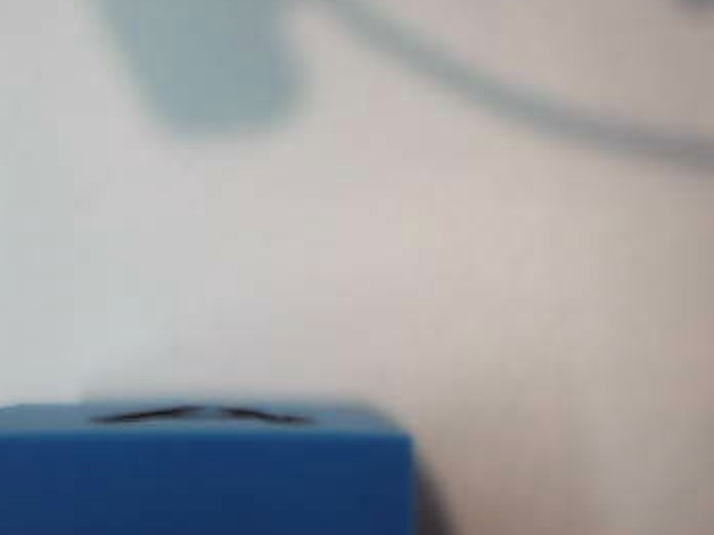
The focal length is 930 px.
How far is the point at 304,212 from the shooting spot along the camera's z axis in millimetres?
153

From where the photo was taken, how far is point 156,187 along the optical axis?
0.15m

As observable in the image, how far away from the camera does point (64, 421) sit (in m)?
0.13

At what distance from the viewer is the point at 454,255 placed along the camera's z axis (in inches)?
5.95

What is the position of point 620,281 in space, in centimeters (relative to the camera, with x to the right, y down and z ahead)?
(4.0, 0.2, 15.0)

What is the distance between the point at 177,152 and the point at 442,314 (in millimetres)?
51

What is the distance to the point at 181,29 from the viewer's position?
0.16m

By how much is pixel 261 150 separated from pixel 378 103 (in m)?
0.02

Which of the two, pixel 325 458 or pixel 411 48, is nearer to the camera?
pixel 325 458

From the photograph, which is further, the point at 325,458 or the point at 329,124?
the point at 329,124

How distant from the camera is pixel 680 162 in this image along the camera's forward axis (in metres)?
0.15

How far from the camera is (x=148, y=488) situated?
0.292 feet

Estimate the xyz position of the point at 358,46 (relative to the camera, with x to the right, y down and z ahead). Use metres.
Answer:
(0.000, -0.037, 0.156)

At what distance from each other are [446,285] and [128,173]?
5.6cm

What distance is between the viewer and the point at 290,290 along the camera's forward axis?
5.96 inches

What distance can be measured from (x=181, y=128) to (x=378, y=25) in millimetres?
37

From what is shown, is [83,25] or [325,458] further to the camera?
[83,25]

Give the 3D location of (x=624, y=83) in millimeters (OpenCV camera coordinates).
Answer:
(42, -30, 153)

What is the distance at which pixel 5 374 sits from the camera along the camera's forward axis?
0.15 m

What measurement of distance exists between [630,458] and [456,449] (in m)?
0.03

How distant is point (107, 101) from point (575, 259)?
82mm
